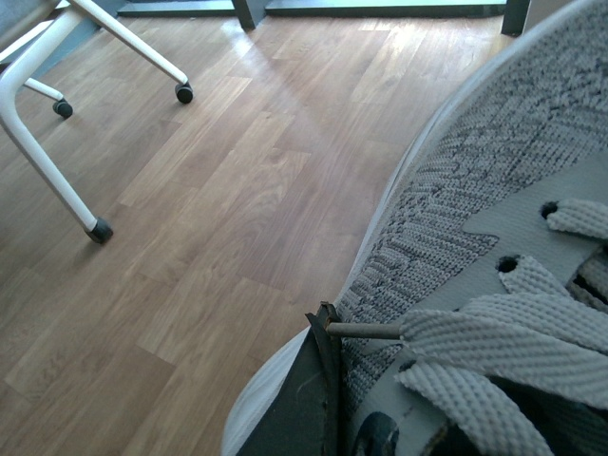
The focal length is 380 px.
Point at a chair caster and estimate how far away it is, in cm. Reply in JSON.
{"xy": [102, 232], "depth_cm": 87.9}
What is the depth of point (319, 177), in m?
0.83
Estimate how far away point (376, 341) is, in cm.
7.8
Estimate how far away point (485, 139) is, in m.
0.10
